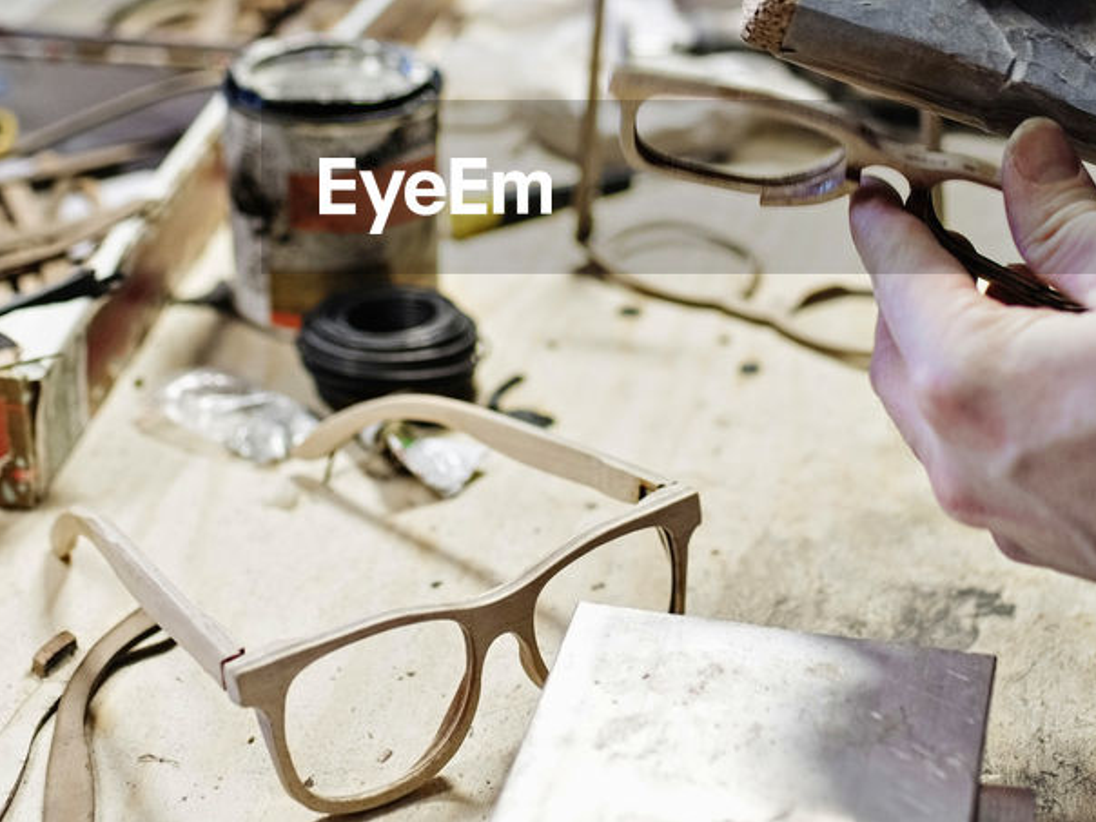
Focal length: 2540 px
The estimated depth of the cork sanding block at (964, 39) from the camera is 62 centimetres.
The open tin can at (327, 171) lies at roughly 76 centimetres from the camera.
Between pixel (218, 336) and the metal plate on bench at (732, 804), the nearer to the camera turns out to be the metal plate on bench at (732, 804).
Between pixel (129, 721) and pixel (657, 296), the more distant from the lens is pixel (657, 296).
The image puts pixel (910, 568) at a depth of 68 centimetres.
